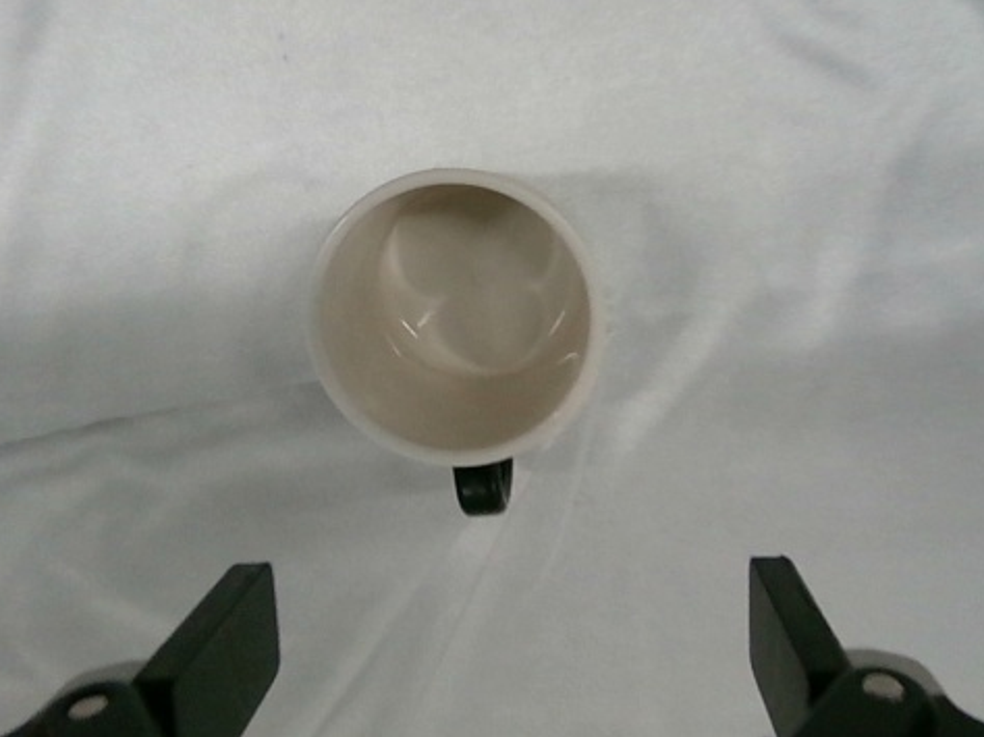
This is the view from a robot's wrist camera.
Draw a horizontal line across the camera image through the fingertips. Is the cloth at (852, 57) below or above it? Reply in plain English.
In the camera image, the cloth at (852, 57) is above the fingertips.
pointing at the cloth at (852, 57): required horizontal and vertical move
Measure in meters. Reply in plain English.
Translate 0.123 metres to the right and 0.128 metres up.
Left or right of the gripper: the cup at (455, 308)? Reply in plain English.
Left, judging by the image.
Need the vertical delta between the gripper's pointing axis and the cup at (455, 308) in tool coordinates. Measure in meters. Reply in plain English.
Nudge it 0.029 metres up.
